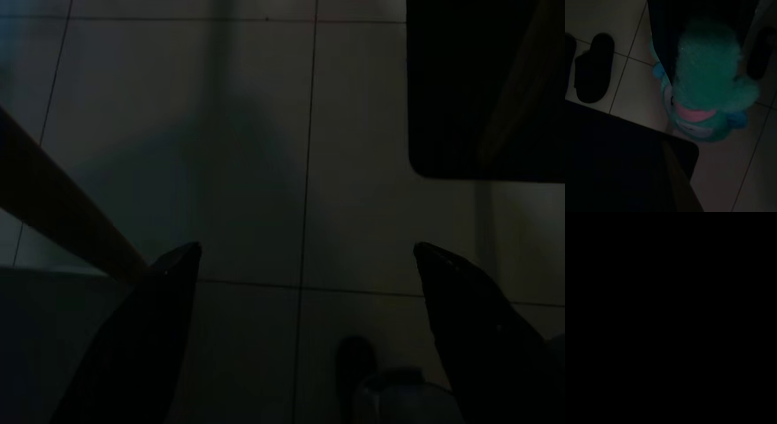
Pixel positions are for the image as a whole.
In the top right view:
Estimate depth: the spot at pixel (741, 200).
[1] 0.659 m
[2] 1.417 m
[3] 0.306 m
[1]
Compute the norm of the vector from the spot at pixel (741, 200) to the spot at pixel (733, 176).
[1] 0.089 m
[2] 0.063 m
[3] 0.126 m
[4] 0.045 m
[1]
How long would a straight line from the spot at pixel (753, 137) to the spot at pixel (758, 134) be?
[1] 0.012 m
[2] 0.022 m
[2]
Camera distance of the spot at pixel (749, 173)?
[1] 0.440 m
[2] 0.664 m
[2]
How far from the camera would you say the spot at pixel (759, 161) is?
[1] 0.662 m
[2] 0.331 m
[1]
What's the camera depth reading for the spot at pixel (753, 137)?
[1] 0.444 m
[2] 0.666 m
[2]
